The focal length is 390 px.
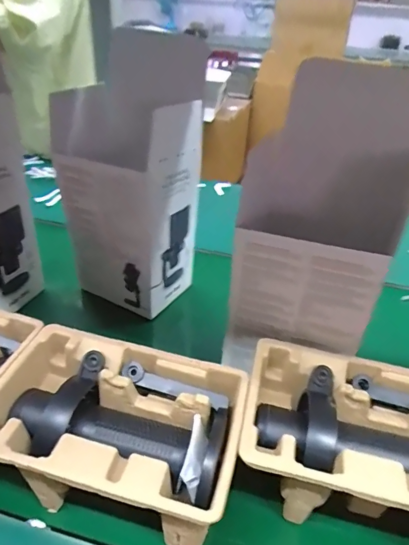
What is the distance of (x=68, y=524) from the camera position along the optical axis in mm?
376

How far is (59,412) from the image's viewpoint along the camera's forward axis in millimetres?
358

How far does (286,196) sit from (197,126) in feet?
0.563

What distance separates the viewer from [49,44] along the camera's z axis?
83.0 centimetres

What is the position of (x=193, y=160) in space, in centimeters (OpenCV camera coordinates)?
(-1.5, -15.4, 53.8)

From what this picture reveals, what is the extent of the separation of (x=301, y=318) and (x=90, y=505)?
0.940ft

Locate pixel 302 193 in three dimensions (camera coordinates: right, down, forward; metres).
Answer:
(0.110, -0.090, 0.441)

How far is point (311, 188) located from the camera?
0.444 meters

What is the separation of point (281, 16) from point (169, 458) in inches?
71.11

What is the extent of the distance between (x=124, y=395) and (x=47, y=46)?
78.2 centimetres

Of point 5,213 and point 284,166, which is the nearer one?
point 284,166

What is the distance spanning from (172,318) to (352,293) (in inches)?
13.23

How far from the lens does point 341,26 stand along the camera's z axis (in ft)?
5.603

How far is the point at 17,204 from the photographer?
542 millimetres

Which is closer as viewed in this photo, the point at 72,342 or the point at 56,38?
the point at 72,342

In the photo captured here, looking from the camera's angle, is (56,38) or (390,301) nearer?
(390,301)

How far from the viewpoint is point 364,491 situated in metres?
0.309

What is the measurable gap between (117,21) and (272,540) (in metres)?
0.696

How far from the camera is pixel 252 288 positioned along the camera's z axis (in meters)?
0.423

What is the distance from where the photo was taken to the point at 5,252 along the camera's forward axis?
0.551 metres

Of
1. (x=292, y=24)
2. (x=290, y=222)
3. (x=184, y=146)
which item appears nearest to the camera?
(x=290, y=222)

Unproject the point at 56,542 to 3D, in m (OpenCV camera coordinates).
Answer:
(-0.135, 0.247, 0.357)

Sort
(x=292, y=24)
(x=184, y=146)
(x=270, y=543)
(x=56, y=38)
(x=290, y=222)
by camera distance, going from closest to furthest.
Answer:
(x=270, y=543)
(x=290, y=222)
(x=184, y=146)
(x=56, y=38)
(x=292, y=24)
